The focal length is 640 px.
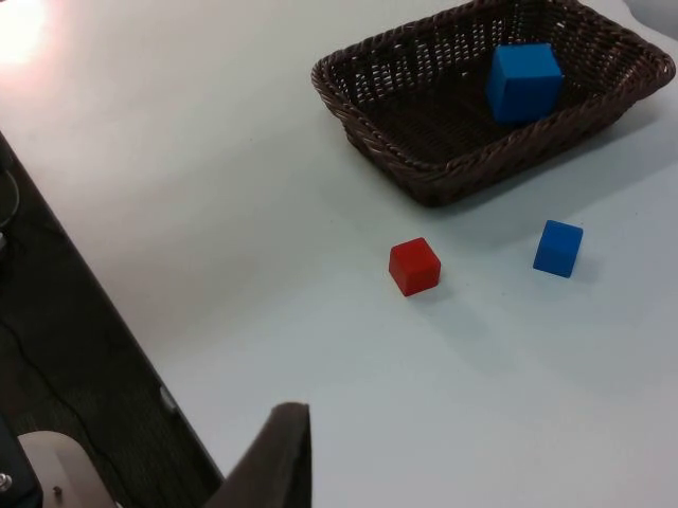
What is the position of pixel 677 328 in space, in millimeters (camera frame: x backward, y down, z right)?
(-470, 41, 245)

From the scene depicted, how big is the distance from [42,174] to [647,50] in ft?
1.850

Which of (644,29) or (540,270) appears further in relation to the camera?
(644,29)

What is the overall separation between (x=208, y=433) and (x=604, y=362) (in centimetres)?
27.4

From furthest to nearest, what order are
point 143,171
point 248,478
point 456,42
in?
1. point 456,42
2. point 143,171
3. point 248,478

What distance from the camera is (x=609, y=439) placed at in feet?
1.357

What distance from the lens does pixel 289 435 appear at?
0.100 metres

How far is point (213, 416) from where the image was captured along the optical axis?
1.406 feet

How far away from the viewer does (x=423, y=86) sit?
2.125ft

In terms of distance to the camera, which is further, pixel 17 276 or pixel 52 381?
pixel 17 276

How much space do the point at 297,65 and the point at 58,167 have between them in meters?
0.272

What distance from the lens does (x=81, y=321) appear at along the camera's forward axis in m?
1.508

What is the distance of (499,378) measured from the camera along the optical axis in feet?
1.457

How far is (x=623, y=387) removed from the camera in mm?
438

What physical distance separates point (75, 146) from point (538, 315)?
449 millimetres

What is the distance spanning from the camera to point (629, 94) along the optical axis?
0.553m

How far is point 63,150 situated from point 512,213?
16.48 inches

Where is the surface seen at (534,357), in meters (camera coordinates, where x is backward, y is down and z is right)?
(-0.455, 0.060, 0.138)

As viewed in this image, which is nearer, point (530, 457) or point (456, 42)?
point (530, 457)

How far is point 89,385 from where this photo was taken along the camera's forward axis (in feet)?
4.566

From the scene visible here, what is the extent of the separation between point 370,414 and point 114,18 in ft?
1.983

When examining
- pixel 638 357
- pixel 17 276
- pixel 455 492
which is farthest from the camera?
pixel 17 276

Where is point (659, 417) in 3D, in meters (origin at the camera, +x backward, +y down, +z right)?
(-0.423, 0.095, 0.209)
